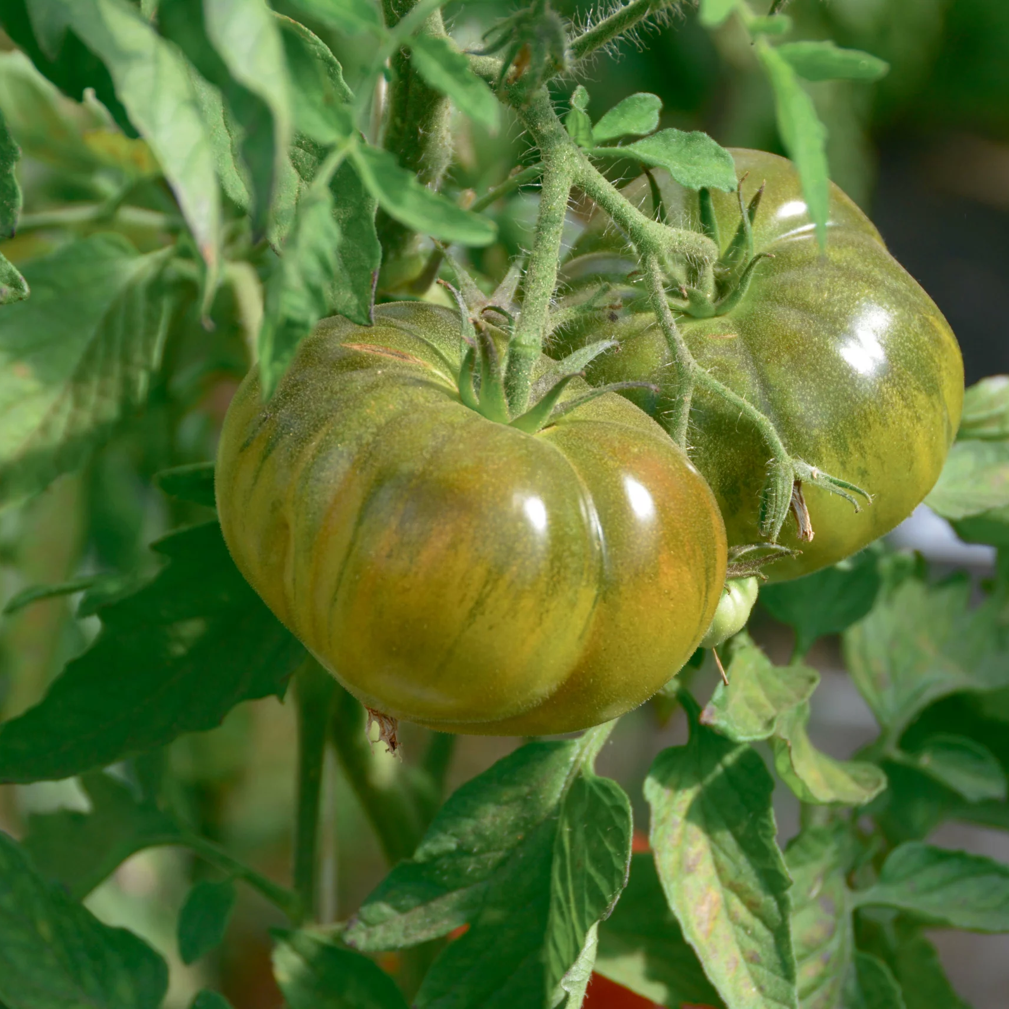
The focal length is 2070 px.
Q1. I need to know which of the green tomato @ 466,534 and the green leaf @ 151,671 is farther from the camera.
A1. the green leaf

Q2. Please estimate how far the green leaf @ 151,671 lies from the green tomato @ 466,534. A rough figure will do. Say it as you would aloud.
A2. one hundred sixteen millimetres

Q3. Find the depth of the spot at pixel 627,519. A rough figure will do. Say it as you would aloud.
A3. three hundred forty-eight millimetres

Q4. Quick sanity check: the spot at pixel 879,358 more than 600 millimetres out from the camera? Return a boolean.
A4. false

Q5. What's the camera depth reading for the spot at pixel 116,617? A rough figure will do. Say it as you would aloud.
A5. four hundred thirty millimetres

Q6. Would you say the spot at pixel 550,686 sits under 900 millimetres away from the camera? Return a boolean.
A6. true

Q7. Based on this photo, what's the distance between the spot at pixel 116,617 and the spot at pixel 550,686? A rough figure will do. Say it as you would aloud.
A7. one hundred eighteen millimetres

